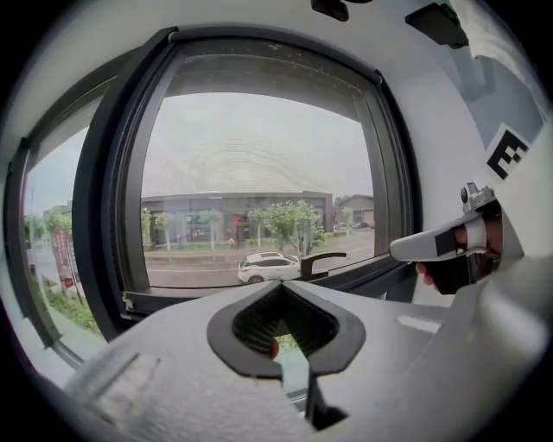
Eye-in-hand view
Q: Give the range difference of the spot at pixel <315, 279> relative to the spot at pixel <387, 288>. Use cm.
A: -4.8 cm.
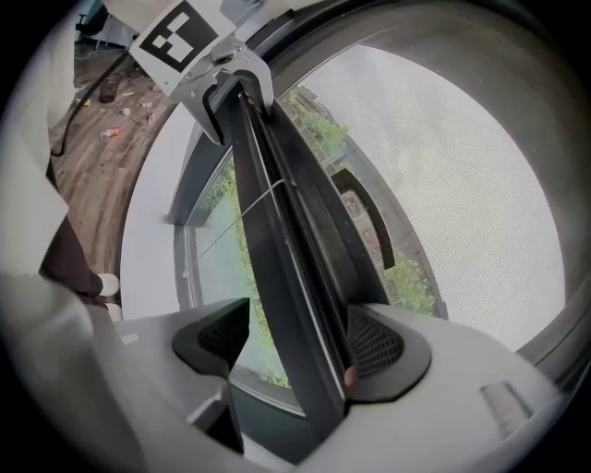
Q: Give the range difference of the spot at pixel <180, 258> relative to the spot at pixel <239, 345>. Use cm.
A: 63.8 cm.
